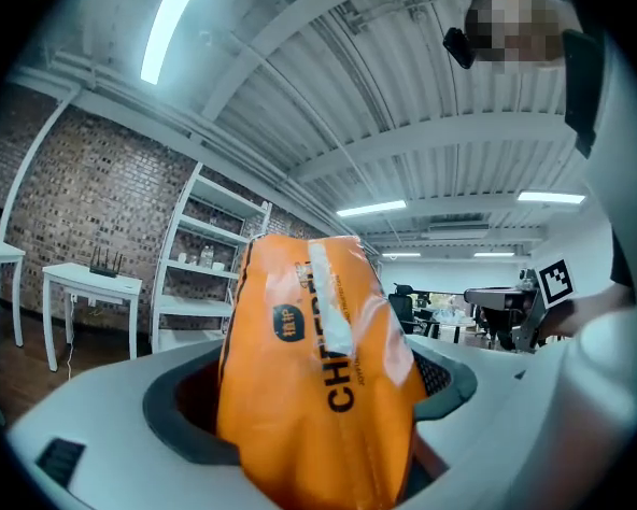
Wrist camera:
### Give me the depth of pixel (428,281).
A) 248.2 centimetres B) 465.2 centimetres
B

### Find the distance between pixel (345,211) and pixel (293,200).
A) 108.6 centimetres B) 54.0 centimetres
A

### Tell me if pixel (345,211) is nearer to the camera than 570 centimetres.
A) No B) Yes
B

